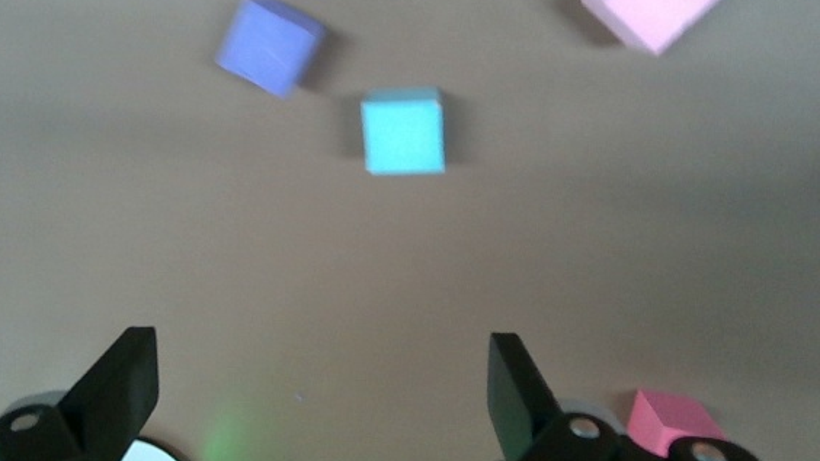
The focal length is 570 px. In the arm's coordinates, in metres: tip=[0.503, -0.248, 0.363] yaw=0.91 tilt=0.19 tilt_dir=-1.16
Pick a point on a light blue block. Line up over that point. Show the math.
Light blue block: pixel (402, 118)
Where the gripper would land: (380, 128)
Gap right in the image ≈ 0.017 m
Gap up in the image ≈ 0.009 m
Image right, in the arm's axes = (cos(yaw), sin(yaw)) = (cos(0.91), sin(0.91)) = (0.614, 0.790)
Image up, in the arm's axes = (-sin(yaw), cos(yaw)) = (-0.790, 0.614)
Move = gap right × image right + gap up × image up = 0.017 × (0.614, 0.790) + 0.009 × (-0.790, 0.614) = (0.003, 0.019) m
New position = tip + move = (0.503, -0.248) + (0.003, 0.019) = (0.506, -0.229) m
Length of the move = √(0.003² + 0.019²) = 0.019 m
Lined up already (within 0.02 m)? 0.019 < 0.02, so yes
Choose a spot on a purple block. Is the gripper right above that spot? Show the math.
Purple block: pixel (272, 39)
Where the gripper would land: (380, 128)
Gap right in the image ≈ -0.086 m
Gap up in the image ≈ 0.073 m
Image right, in the arm's axes = (cos(yaw), sin(yaw)) = (cos(0.91), sin(0.91)) = (0.614, 0.790)
Image up, in the arm's axes = (-sin(yaw), cos(yaw)) = (-0.790, 0.614)
Move = gap right × image right + gap up × image up = -0.086 × (0.614, 0.790) + 0.073 × (-0.790, 0.614) = (-0.110, -0.023) m
New position = tip + move = (0.503, -0.248) + (-0.110, -0.023) = (0.393, -0.271) m
Length of the move = √((-0.110)² + (-0.023)²) = 0.112 m
Lined up (within 0.02 m)? 0.112 ≥ 0.02, so no
